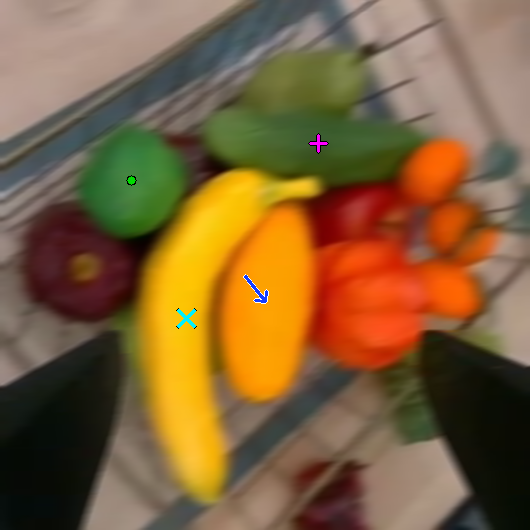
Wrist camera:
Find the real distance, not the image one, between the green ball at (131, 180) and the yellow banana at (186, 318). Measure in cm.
7 cm.
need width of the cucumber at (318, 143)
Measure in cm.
4 cm.
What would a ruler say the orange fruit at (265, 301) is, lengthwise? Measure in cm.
10 cm.
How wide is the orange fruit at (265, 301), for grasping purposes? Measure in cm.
5 cm.
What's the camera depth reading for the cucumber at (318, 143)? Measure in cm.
27 cm.
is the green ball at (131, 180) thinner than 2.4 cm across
No.
